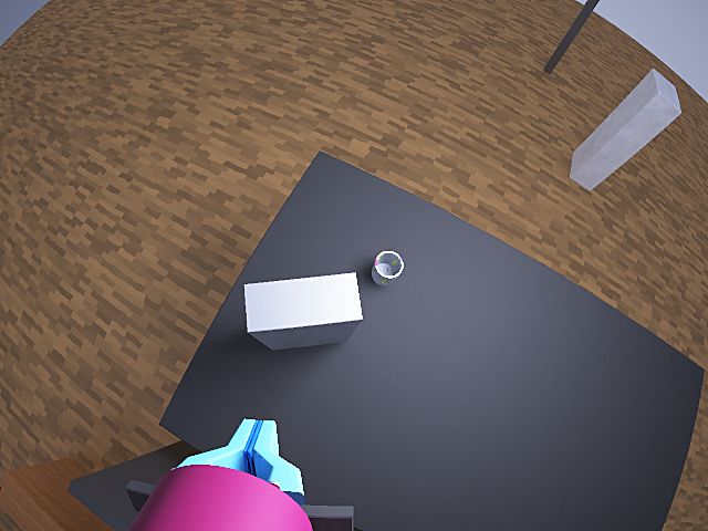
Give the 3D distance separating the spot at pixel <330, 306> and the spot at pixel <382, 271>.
267 mm
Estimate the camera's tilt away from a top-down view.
19 degrees
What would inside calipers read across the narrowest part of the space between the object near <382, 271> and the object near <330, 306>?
76 mm
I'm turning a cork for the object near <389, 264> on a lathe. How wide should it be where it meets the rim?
41 mm
